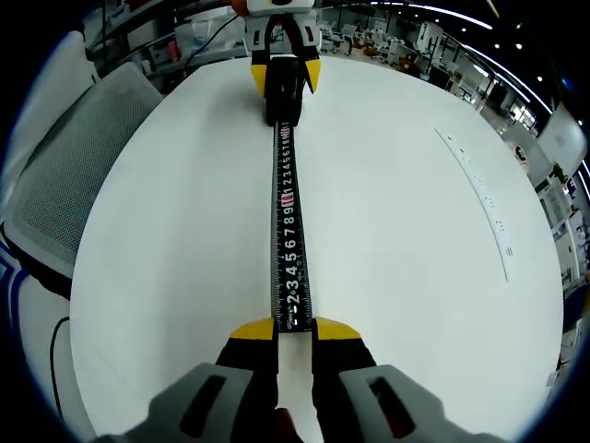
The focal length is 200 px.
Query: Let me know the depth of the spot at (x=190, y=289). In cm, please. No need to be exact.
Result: About 13 cm
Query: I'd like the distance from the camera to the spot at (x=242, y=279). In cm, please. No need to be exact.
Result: About 14 cm
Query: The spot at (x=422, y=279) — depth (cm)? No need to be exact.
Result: About 14 cm
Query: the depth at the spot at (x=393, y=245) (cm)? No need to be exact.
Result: About 16 cm
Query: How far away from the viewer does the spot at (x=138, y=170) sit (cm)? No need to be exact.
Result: About 19 cm
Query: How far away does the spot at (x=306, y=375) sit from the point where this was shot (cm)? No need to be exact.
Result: About 11 cm
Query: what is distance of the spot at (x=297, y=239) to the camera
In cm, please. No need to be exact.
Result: About 14 cm
